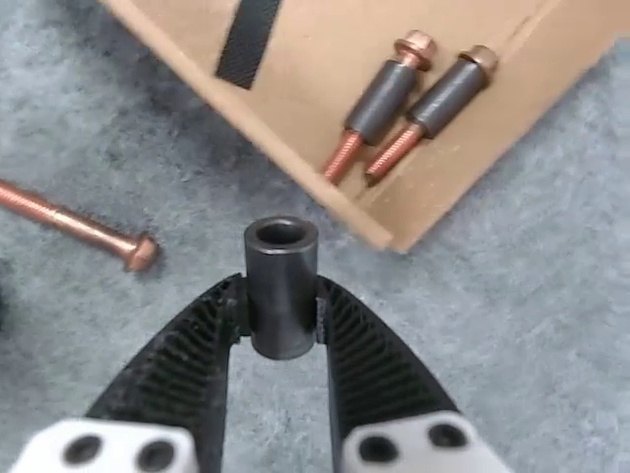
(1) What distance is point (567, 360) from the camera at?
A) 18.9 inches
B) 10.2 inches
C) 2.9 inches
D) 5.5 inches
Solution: B
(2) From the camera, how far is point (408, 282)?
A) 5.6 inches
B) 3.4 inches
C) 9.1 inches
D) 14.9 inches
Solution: C
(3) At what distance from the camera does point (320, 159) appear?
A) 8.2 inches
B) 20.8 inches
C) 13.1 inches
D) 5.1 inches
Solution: A
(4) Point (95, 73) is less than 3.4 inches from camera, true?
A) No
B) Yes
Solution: A
